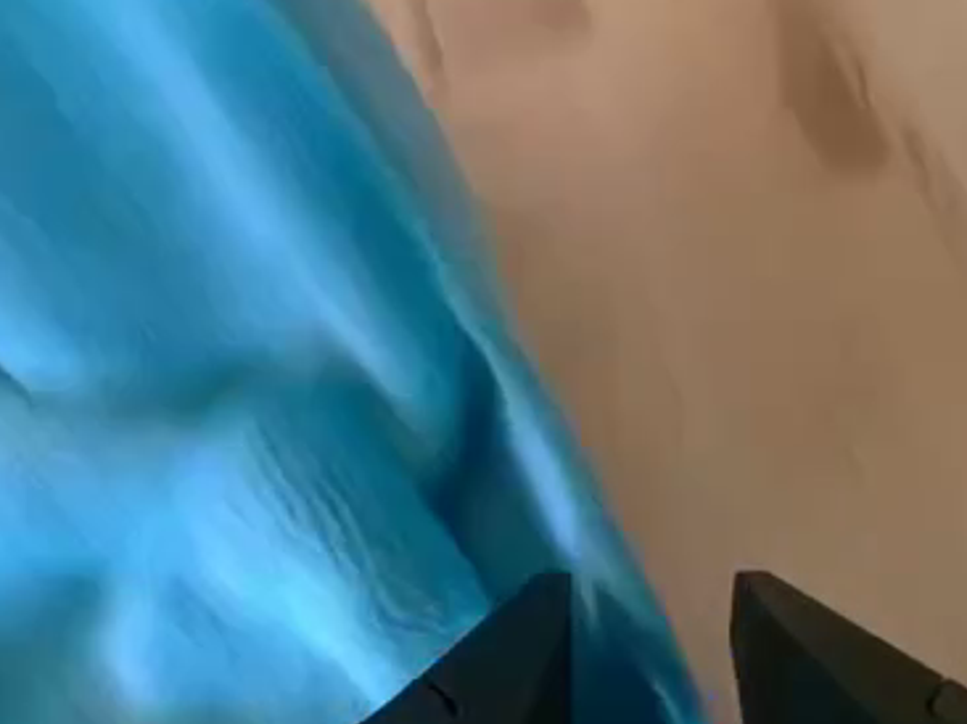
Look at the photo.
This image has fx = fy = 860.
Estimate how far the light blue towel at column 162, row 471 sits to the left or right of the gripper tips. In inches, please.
3.0 inches left.
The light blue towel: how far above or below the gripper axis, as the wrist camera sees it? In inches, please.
0.4 inches up.
